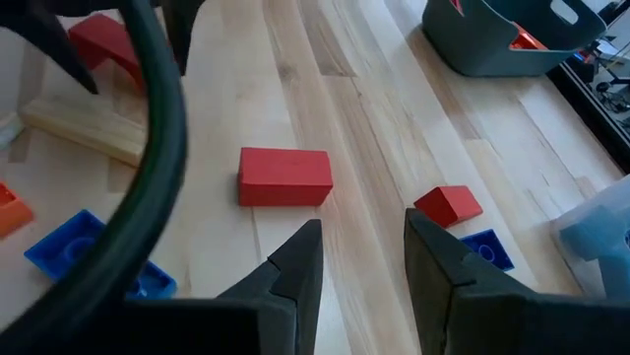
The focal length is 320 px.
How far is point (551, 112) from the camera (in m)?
0.41
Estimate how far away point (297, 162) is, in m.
0.22
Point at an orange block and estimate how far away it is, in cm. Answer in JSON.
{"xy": [16, 215], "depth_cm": 16.8}
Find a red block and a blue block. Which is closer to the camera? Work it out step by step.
Red block: at (285, 176), depth ≈ 20.8 cm
Blue block: at (55, 252), depth ≈ 15.9 cm
Comparison: 15.9 < 20.8
Answer: blue block
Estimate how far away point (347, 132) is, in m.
0.29
